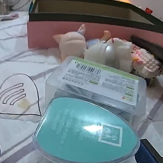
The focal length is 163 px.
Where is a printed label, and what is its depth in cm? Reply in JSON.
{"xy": [96, 86], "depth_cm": 13.6}
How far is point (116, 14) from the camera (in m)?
0.43
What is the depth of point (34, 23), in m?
0.23
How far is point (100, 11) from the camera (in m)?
0.43
